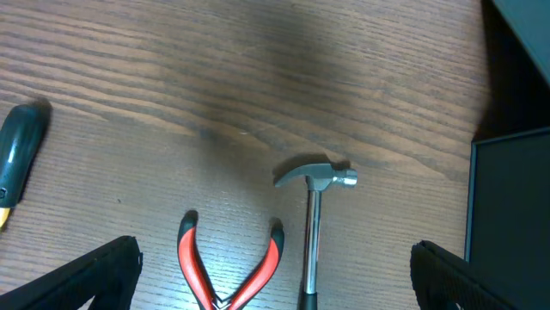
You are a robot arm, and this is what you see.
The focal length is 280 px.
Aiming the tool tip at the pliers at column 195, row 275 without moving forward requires 6.0 centimetres to the left and 10.1 centimetres down.
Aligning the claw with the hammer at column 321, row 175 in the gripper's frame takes 3.7 centimetres to the right and 4.3 centimetres down.
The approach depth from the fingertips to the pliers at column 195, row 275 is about 7.8 centimetres.
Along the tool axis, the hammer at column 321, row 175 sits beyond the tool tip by 12.7 centimetres.
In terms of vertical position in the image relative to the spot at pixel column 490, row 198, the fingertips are further down.
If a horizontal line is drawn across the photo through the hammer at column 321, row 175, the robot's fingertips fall below it.
